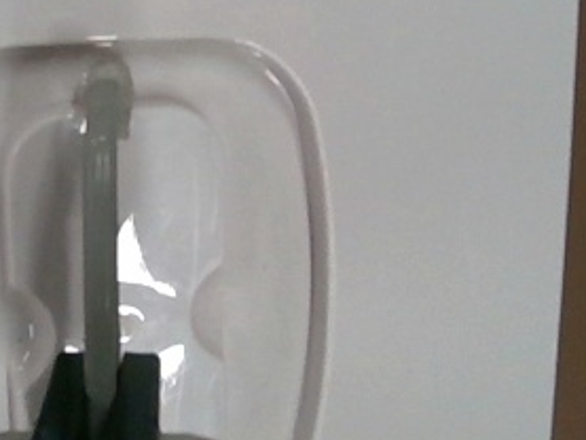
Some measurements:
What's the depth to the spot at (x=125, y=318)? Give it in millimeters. 204 mm
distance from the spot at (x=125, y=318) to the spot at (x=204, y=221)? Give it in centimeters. 3.1 cm
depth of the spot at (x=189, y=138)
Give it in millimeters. 205 mm
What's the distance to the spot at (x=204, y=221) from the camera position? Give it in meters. 0.211 m
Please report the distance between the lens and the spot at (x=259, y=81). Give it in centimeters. 21.0 cm
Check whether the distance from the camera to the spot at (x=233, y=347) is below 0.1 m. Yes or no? no
